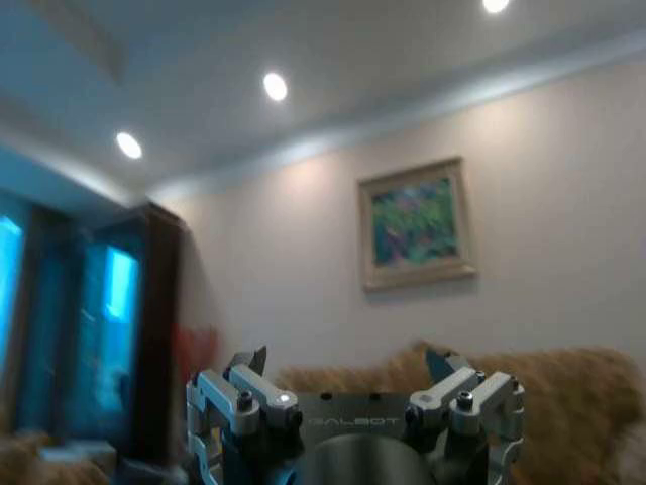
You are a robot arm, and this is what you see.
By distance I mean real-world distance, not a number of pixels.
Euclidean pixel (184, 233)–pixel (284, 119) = 1.35m
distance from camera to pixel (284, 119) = 2.84m
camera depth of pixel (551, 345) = 1.95m
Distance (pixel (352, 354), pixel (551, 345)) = 1.25m
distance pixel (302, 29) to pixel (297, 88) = 0.43m
